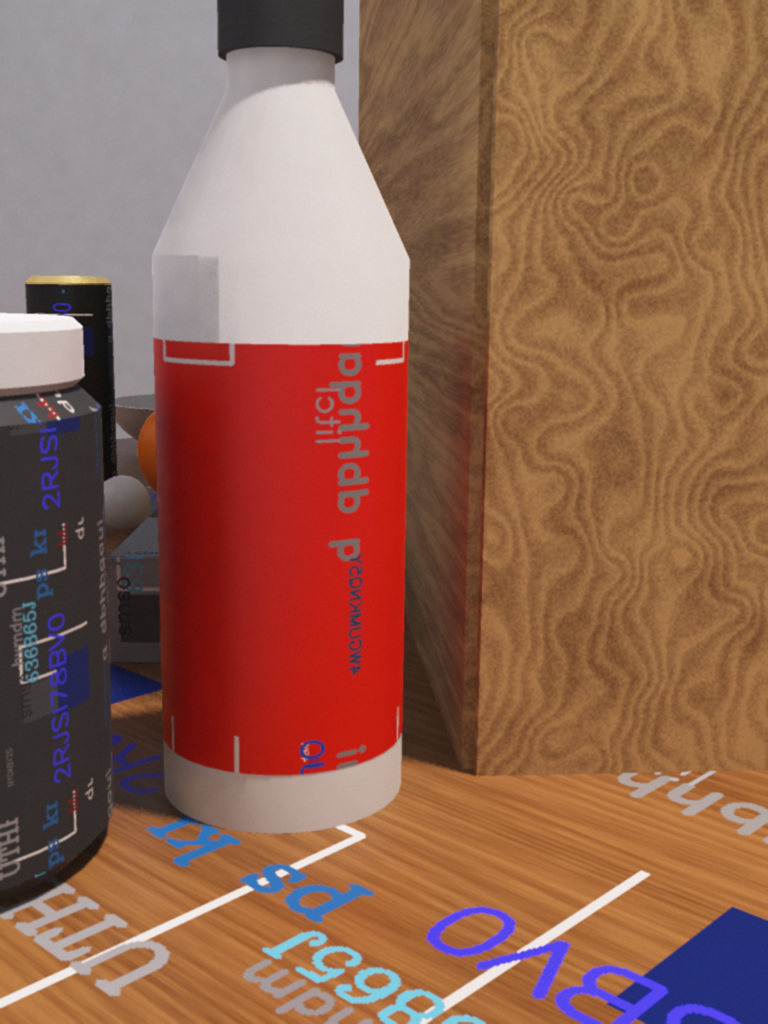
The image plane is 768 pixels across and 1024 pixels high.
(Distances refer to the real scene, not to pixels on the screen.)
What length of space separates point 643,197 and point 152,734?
204 millimetres

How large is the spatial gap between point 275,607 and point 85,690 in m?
0.047

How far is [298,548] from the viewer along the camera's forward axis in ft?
0.901

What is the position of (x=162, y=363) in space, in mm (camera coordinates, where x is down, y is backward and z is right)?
(-35, -281, -53)

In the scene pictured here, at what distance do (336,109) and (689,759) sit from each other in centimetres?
19.5

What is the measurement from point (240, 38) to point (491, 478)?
122 mm

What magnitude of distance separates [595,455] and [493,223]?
6.5cm

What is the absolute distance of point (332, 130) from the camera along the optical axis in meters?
0.275

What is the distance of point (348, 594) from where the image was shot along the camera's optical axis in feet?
0.924

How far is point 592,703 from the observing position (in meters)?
0.321

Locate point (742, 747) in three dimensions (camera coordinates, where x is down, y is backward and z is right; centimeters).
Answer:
(6.5, -32.7, 9.9)

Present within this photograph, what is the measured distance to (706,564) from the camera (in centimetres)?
31.6

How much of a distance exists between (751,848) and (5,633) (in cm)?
17.9

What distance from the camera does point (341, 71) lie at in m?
3.954

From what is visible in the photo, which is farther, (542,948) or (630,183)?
(630,183)

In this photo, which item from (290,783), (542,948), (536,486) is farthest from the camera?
(536,486)

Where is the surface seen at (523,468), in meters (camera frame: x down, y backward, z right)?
(-0.011, -0.307, 0.036)

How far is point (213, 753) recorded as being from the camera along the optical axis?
11.31 inches

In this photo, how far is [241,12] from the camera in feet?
0.885

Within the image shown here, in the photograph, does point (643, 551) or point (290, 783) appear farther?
point (643, 551)

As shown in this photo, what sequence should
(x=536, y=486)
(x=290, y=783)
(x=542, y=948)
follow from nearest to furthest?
(x=542, y=948) < (x=290, y=783) < (x=536, y=486)

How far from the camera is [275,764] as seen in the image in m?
0.284
